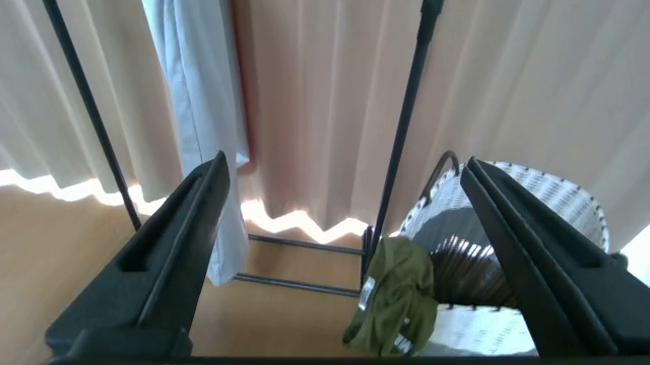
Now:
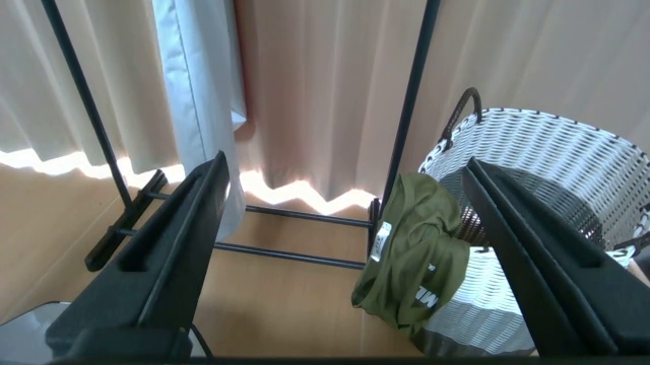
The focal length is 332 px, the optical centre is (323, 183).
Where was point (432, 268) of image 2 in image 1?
[407, 321]
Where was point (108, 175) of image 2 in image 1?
[120, 203]
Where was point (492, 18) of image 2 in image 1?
[472, 80]
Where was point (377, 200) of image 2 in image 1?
[370, 228]
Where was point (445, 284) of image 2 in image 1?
[418, 334]
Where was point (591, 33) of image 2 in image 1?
[560, 95]
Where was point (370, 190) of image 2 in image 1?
[363, 219]
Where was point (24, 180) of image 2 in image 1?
[44, 206]
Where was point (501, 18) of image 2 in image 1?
[480, 80]
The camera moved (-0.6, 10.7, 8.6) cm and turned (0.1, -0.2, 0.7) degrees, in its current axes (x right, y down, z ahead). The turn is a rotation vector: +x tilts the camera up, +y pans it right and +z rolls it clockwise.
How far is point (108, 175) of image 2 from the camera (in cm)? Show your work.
Same point in image 1: (120, 203)
Lens distortion: small
With the camera's turn undone = (120, 203) rotated by (-0.1, 0.2, -0.7) degrees = (122, 206)
Shift in y = 206 - 175 = 31 px
Pixels from centre = 206 - 183 = 23 px
Depth = (focal length * move down - pixels from centre * move ahead) / shift = (332 * 10.7 - 23 * 8.6) / 31 = (3552.4 - 197.8) / 31 = 3354.6 / 31 = 108.2 cm
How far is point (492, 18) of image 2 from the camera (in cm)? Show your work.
Same point in image 1: (472, 80)
Lens distortion: small
With the camera's turn undone = (472, 80) rotated by (-0.1, 0.2, -0.7) degrees = (472, 79)
Shift in y = 79 - 18 = 61 px
Pixels from centre = 79 - 183 = -104 px
Depth = (focal length * move down - pixels from centre * move ahead) / shift = (332 * 10.7 - (-104) * 8.6) / 61 = (3552.4 - (-894.4)) / 61 = 4446.8 / 61 = 72.9 cm
